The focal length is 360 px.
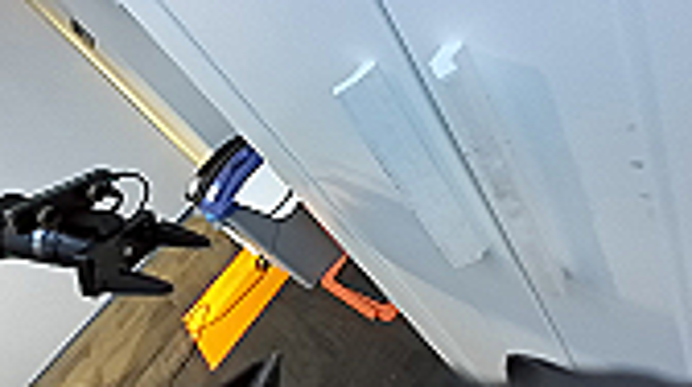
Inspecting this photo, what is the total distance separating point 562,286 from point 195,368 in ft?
6.29

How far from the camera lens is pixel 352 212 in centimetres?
51.1

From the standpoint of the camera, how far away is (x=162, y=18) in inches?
16.42

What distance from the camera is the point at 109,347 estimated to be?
2.40 metres

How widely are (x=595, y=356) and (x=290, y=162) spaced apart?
1.387 feet

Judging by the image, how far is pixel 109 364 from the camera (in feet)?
7.39

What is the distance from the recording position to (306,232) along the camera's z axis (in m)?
1.69

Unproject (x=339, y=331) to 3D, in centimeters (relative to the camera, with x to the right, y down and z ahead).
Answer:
(1.4, 56.5, 150.6)

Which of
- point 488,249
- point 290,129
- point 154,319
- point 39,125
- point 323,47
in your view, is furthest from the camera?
point 154,319

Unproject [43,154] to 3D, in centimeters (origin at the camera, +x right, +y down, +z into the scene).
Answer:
(-135.8, -19.6, 165.5)

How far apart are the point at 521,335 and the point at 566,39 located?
0.41 meters

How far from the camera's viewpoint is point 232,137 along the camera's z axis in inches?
74.21

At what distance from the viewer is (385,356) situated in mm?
1315

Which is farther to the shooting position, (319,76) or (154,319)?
(154,319)

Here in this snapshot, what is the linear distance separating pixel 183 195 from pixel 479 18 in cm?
210.7

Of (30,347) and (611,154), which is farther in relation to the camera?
(30,347)

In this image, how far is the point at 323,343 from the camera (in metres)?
1.51
